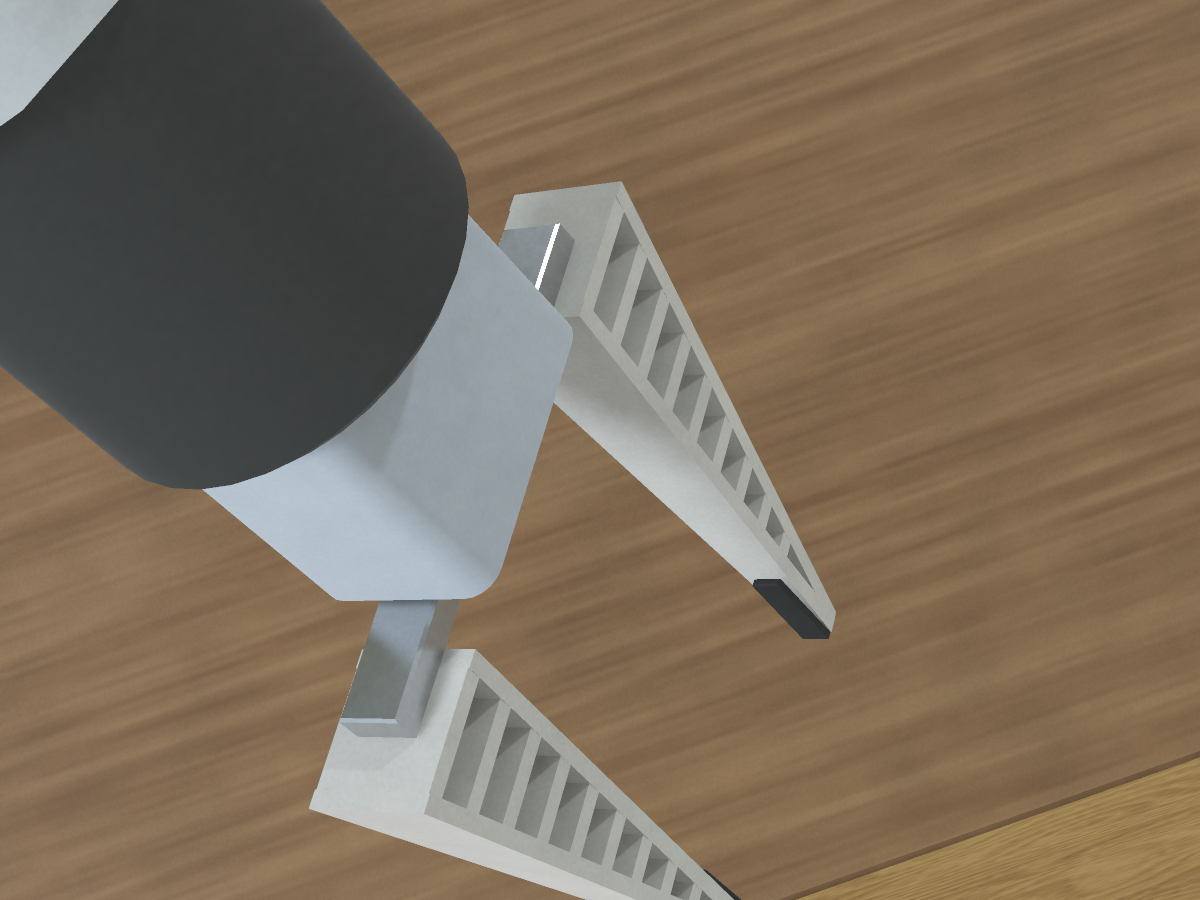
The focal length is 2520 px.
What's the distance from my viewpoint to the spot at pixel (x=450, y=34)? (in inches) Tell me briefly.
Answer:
Depth: 31.4 inches.
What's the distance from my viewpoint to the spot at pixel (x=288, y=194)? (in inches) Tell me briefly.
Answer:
Depth: 12.7 inches.
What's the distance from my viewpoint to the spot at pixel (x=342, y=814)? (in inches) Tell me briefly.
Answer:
Depth: 15.2 inches.
